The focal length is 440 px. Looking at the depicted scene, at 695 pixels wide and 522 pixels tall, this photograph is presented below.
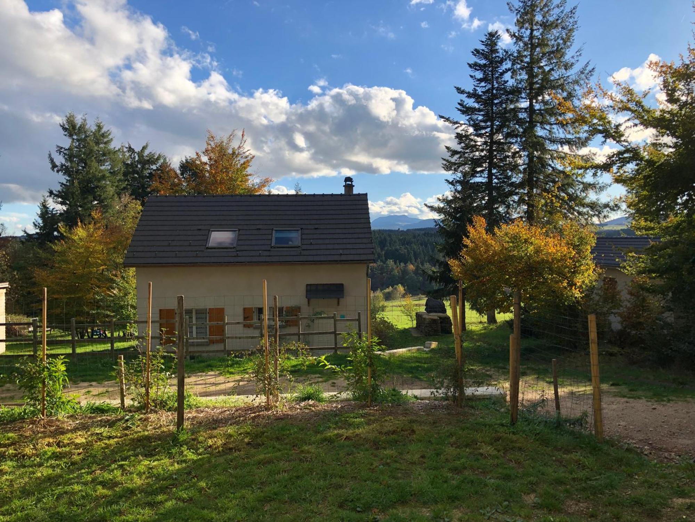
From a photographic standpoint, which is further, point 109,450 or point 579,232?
point 579,232

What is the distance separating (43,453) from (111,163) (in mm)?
40148

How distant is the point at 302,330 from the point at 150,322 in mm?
8472

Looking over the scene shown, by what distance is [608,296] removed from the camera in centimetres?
1399

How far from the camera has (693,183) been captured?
8602 millimetres

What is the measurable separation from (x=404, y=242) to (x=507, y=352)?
46379 mm

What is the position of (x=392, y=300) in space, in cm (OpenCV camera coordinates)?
(438, 390, 4341)

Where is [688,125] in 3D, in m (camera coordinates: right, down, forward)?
(6.41, -2.54, 8.31)

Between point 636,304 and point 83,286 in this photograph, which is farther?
point 83,286

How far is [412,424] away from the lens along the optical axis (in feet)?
20.3

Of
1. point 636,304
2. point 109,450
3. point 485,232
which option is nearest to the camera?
point 109,450

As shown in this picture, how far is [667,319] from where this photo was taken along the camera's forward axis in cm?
1296

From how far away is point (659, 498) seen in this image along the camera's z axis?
170 inches

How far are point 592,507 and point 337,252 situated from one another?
1207 cm

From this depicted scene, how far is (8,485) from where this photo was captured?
4684 millimetres

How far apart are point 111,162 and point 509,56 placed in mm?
34313

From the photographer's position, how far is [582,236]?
1497 centimetres

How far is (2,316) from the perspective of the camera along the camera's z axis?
58.2ft

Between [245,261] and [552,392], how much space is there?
1025 cm

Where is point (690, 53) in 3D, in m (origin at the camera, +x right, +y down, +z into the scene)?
(7.52, -4.54, 9.70)

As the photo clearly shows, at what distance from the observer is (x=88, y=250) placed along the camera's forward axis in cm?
2156

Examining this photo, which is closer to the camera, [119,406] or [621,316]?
[119,406]

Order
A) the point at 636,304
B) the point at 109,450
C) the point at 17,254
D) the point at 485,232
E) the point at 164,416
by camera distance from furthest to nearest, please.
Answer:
the point at 17,254 → the point at 485,232 → the point at 636,304 → the point at 164,416 → the point at 109,450
